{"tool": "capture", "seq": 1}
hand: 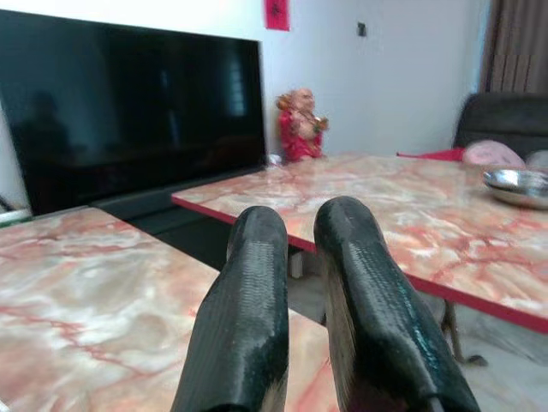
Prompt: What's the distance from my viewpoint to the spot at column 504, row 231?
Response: The camera is 61.5cm from the spot at column 504, row 231.

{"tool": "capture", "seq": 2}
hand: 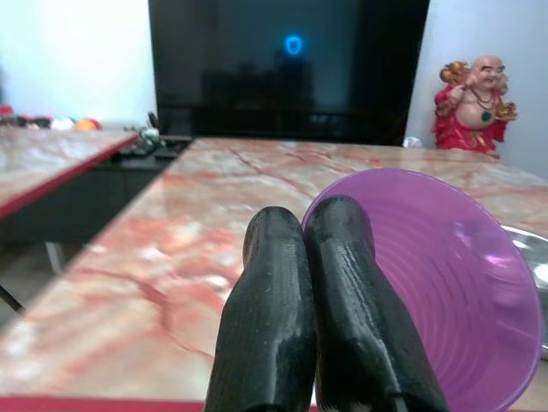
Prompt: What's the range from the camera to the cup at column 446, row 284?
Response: About 12.8cm from the camera.

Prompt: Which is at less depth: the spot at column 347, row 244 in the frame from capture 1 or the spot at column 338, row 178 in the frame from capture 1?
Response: The spot at column 347, row 244 in the frame from capture 1, I think.

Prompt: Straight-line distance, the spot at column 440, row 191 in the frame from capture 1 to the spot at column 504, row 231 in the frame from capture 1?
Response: Around 26.7cm, point to point.

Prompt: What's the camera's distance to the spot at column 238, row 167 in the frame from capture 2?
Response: I'd say 78.3cm.

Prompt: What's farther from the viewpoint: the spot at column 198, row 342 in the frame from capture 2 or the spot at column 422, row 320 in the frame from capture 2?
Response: My answer is the spot at column 198, row 342 in the frame from capture 2.

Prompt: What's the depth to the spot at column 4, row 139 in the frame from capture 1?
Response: Looks like 111.5cm.

